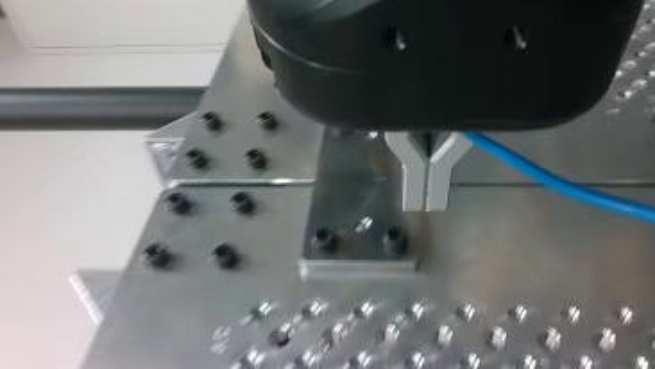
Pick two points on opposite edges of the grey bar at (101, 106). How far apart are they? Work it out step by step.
Real size ~ 2.7 cm
Opposite edges: (101, 89), (102, 128)
Apparent size = sqrt((102 - 101)**2 + (128 - 89)**2) = 39 px
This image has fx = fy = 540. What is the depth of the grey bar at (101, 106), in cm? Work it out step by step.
Depth = focal length * real size / apparent size = 540 * 2.7 / 39 = 37.4 cm
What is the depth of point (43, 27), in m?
1.559
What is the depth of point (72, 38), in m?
1.581
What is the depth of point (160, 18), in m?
1.534
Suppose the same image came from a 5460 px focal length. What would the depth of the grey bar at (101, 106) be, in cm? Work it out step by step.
Depth = focal length * real size / apparent size = 5460 * 2.7 / 39 = 378.0 cm
